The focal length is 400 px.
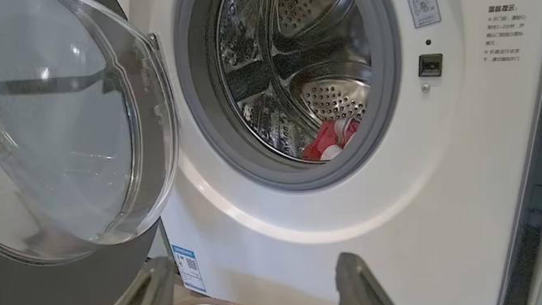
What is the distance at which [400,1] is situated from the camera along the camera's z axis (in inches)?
16.50

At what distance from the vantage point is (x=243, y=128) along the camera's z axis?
2.227 ft

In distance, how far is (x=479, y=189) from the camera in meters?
0.429

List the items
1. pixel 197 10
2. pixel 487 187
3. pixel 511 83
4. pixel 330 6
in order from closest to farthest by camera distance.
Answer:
pixel 511 83 < pixel 487 187 < pixel 197 10 < pixel 330 6

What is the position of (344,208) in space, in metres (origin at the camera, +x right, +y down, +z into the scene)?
(0.102, 0.079, 0.555)

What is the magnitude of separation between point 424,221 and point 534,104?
0.565 feet

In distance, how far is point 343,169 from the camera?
53.4cm

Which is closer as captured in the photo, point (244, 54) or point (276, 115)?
point (244, 54)

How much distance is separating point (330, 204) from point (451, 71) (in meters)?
0.239

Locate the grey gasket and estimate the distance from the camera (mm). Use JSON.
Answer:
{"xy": [387, 73], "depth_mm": 453}

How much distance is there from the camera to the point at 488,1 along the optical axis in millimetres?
365

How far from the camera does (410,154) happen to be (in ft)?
1.556

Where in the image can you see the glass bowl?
(41, 122)

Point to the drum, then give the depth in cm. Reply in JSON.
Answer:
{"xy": [293, 32], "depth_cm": 85.0}

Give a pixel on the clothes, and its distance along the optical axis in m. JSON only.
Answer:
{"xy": [325, 144], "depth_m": 0.683}

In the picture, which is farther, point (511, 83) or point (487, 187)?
point (487, 187)

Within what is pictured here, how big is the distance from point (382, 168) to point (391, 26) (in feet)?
0.543

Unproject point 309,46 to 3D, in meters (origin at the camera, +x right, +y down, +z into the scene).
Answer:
(0.078, -0.213, 0.849)

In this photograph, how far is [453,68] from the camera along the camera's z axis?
41.2 centimetres

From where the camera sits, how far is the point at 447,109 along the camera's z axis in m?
0.430

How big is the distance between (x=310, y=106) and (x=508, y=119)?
1.810 feet
